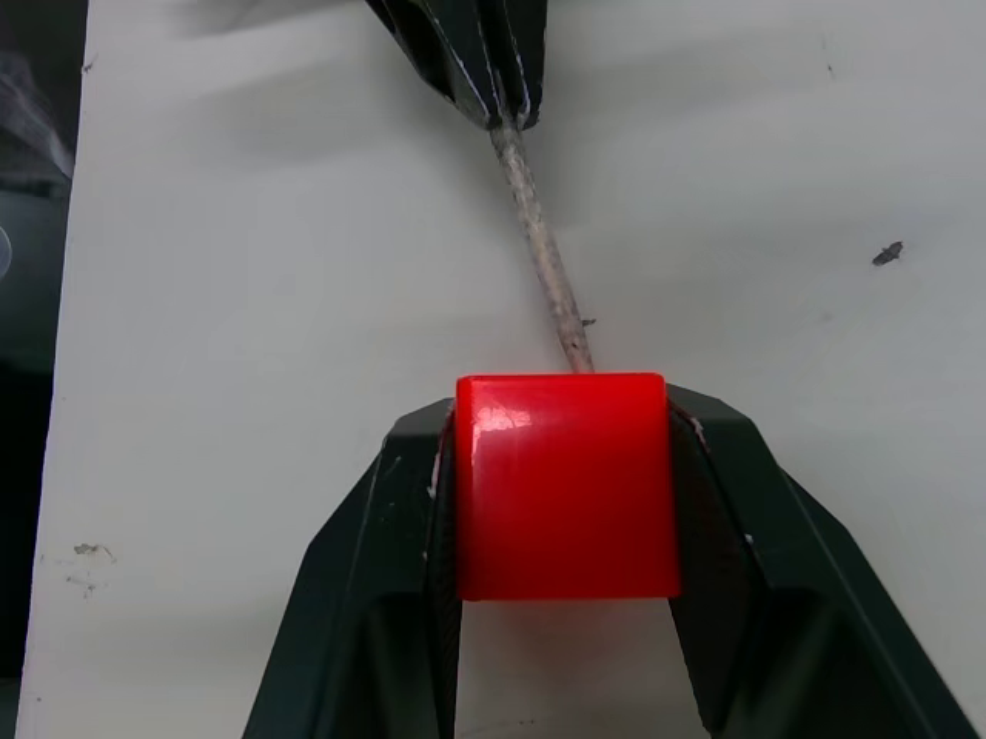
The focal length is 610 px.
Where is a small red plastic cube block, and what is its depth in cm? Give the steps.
Location: (563, 454)
Edges: (565, 376), (568, 598)
Span in pixels = sqrt((568 - 565)**2 + (598 - 376)**2) = 222 px
Real span ~ 2.9 cm
Depth = focal length * real span / span in pixels = 610 * 2.9 / 222 = 8.0 cm
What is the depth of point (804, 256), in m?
0.119
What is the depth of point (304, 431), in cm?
11.3
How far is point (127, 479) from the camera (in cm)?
11.2
